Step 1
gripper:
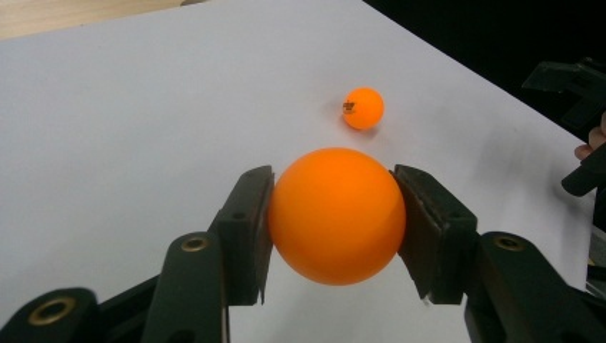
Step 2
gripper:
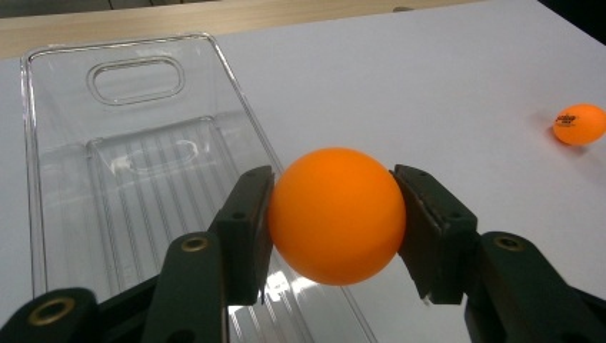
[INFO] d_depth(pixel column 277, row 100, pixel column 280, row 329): 10.1cm.
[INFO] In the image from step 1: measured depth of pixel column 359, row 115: 28.8cm.
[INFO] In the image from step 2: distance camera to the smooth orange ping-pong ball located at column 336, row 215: 6.8cm.
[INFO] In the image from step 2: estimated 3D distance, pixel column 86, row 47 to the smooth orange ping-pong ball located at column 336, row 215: 17.9cm.
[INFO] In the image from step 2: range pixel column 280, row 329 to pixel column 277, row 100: 18.1cm.
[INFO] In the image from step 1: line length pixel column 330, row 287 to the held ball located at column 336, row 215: 15.4cm.
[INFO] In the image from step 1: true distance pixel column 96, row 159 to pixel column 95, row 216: 4.5cm.
